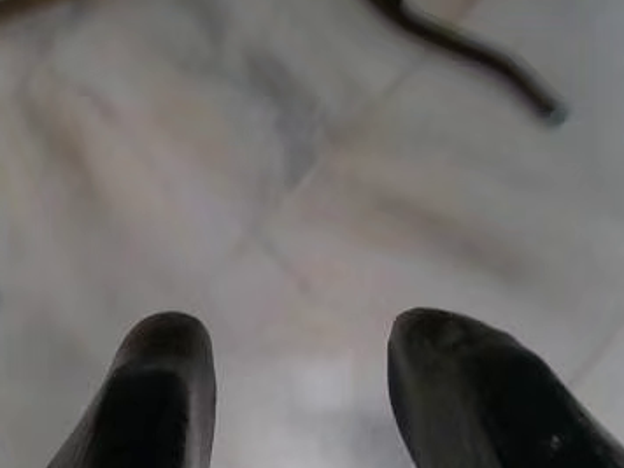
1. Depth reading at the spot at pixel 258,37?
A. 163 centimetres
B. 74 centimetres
B
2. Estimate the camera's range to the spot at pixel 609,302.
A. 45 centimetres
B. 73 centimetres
B
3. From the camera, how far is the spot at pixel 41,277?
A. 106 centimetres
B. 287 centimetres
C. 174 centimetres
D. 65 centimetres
D
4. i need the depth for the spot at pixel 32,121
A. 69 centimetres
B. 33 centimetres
A
